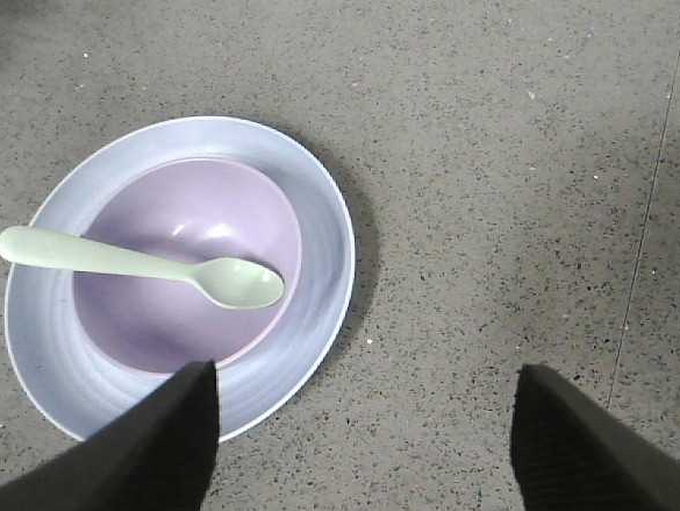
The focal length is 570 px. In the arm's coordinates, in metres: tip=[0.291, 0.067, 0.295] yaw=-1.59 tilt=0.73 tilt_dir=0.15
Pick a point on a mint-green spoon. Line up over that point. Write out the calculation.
Mint-green spoon: pixel (237, 284)
Going straight down, the gripper lands at: (420, 445)
Gap right in the picture ≈ -0.112 m
Gap up in the picture ≈ 0.095 m
Picture right, in the arm's axes = (cos(yaw), sin(yaw)) = (cos(-1.59), sin(-1.59)) = (-0.019, -1.000)
Picture up, in the arm's axes = (-sin(yaw), cos(yaw)) = (1.000, -0.019)
Move = gap right × picture right + gap up × picture up = -0.112 × (-0.019, -1.000) + 0.095 × (1.000, -0.019) = (0.097, 0.110) m
Target = tip + move = (0.291, 0.067) + (0.097, 0.110) = (0.388, 0.177) m
Length of the move = √(0.097² + 0.110²) = 0.147 m
Lined up to begin with (within 0.02 m)? 0.147 ≥ 0.02, so no
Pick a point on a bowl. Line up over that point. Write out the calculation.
Bowl: pixel (83, 387)
Going straight down, the gripper lands at: (420, 445)
Gap right in the picture ≈ -0.204 m
Gap up in the picture ≈ 0.033 m
Picture right, in the arm's axes = (cos(yaw), sin(yaw)) = (cos(-1.59), sin(-1.59)) = (-0.019, -1.000)
Picture up, in the arm's axes = (-sin(yaw), cos(yaw)) = (1.000, -0.019)
Move = gap right × picture right + gap up × picture up = -0.204 × (-0.019, -1.000) + 0.033 × (1.000, -0.019) = (0.037, 0.203) m
Target = tip + move = (0.291, 0.067) + (0.037, 0.203) = (0.328, 0.270) m
Length of the move = √(0.037² + 0.203²) = 0.206 m
Lined up to begin with (within 0.02 m)? 0.206 ≥ 0.02, so no
